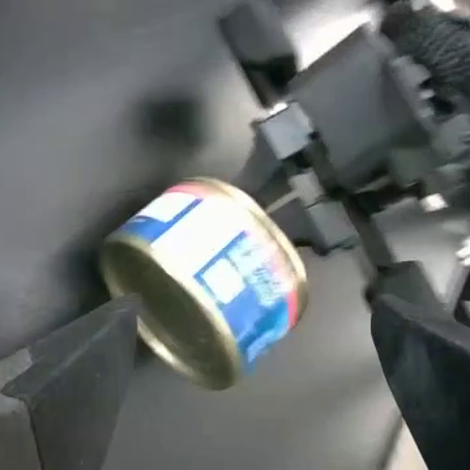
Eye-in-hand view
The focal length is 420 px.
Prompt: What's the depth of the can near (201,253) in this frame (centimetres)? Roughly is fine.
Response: 15

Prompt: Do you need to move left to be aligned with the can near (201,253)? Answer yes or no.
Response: yes

